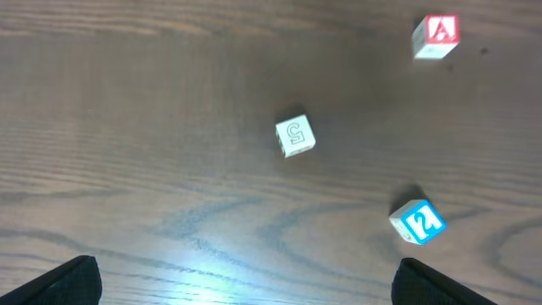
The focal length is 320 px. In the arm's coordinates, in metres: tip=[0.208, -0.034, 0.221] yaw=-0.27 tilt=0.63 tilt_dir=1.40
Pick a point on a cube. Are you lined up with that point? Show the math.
Cube: pixel (436, 32)
Going straight down, the gripper lands at: (258, 233)
Error right in the picture ≈ 0.172 m
Error up in the picture ≈ 0.192 m
Picture right, in the arm's axes = (cos(yaw), sin(yaw)) = (cos(-0.27), sin(-0.27)) = (0.964, -0.267)
Picture up, in the arm's axes = (-sin(yaw), cos(yaw)) = (0.267, 0.964)
Move = error right × picture right + error up × picture up = 0.172 × (0.964, -0.267) + 0.192 × (0.267, 0.964) = (0.217, 0.139) m
New position = tip + move = (0.208, -0.034) + (0.217, 0.139) = (0.425, 0.105) m
Length of the move = √(0.217² + 0.139²) = 0.258 m
Lined up (within 0.02 m)? 0.258 ≥ 0.02, so no
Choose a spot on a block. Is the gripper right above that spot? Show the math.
Block: pixel (294, 134)
Going straight down, the gripper lands at: (258, 233)
Error right in the picture ≈ 0.035 m
Error up in the picture ≈ 0.094 m
Picture right, in the arm's axes = (cos(yaw), sin(yaw)) = (cos(-0.27), sin(-0.27)) = (0.964, -0.267)
Picture up, in the arm's axes = (-sin(yaw), cos(yaw)) = (0.267, 0.964)
Move = error right × picture right + error up × picture up = 0.035 × (0.964, -0.267) + 0.094 × (0.267, 0.964) = (0.059, 0.081) m
New position = tip + move = (0.208, -0.034) + (0.059, 0.081) = (0.267, 0.047) m
Length of the move = √(0.059² + 0.081²) = 0.100 m
Lined up (within 0.02 m)? 0.100 ≥ 0.02, so no
